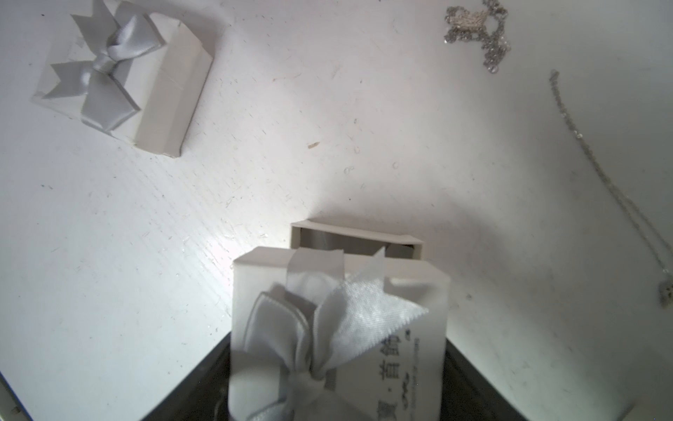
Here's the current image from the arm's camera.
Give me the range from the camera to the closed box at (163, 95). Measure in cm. 14.1 cm
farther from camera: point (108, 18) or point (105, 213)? point (105, 213)
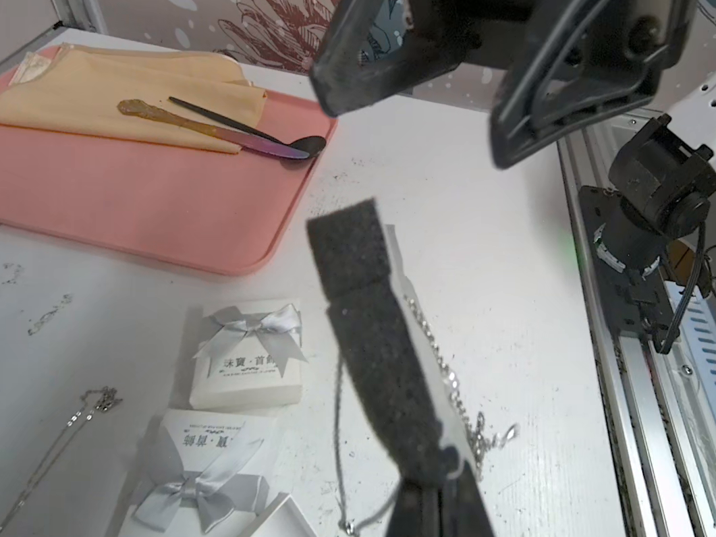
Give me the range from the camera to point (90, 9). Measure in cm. 73.3 cm
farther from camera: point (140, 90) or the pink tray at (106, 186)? point (140, 90)
